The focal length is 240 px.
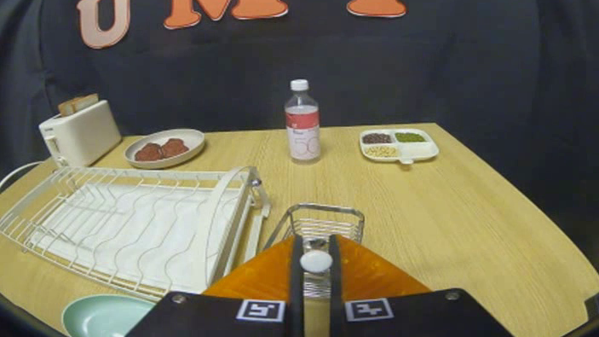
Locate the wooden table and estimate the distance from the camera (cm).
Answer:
(453,235), 28.4 cm

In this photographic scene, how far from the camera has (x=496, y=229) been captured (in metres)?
0.268

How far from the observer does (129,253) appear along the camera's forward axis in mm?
262

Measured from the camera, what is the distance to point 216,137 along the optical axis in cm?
63.7

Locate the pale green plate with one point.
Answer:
[104, 320]

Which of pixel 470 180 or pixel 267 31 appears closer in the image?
pixel 470 180

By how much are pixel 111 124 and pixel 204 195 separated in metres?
0.458

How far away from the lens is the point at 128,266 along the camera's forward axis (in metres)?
0.244

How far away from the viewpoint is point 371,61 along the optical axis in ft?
1.974

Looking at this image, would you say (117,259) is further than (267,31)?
No

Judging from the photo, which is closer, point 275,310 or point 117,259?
point 275,310

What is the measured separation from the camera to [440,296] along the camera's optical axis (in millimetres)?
67

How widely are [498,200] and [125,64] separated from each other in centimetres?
102.5

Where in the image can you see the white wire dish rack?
(129,226)

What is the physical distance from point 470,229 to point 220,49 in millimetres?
694

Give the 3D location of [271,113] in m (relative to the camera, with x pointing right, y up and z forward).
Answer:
(-0.080, 0.157, 0.669)

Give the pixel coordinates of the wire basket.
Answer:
(342,216)

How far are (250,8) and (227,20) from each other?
0.068 meters

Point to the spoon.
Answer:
[315,261]

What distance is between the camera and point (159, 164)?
0.475 meters

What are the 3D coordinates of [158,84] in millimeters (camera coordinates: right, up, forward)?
(-433, 246, 612)

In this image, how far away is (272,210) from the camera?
37.1cm

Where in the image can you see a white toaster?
[78,134]
